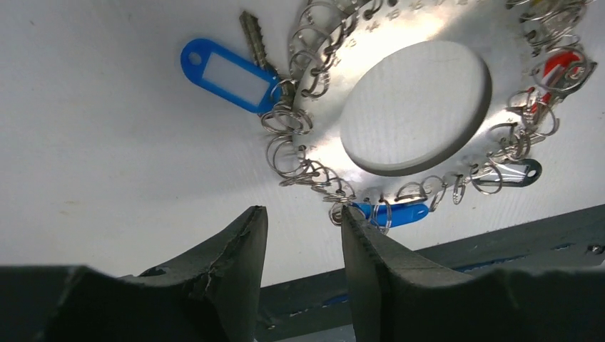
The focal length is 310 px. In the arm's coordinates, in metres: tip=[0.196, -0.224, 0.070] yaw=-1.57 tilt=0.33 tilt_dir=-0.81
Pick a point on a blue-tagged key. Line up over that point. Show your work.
Blue-tagged key: at (223, 73)
Where the gripper would land: (285, 158)
Gap right in the picture: about -0.028 m
Gap up in the picture: about 0.055 m
Picture right, in the arm's axes = (cos(yaw), sin(yaw)) = (cos(-1.57), sin(-1.57)) = (0.001, -1.000)
Picture up, in the arm's axes = (-sin(yaw), cos(yaw)) = (1.000, 0.001)
Move = gap right * picture right + gap up * picture up = -0.028 * (0.001, -1.000) + 0.055 * (1.000, 0.001) = (0.055, 0.028) m
New position = tip + move = (0.196, -0.224) + (0.055, 0.028) = (0.251, -0.196) m
Distance to move = sqrt(0.055^2 + 0.028^2) = 0.062 m
Lined up to begin with (within 0.02 m)? 0.062 >= 0.02, so no
